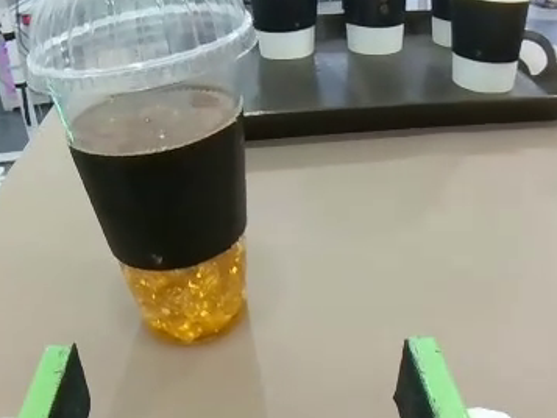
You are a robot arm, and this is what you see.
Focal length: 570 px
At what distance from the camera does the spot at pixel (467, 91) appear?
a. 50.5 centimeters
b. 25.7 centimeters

a

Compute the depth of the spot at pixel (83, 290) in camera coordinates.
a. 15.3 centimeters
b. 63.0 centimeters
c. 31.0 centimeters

c

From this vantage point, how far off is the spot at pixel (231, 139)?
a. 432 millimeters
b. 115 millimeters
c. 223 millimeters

c

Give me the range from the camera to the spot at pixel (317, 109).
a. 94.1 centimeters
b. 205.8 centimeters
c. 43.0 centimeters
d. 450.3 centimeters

c

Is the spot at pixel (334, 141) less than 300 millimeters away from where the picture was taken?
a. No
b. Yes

a

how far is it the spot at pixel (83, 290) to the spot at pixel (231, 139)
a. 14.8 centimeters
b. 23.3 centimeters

a

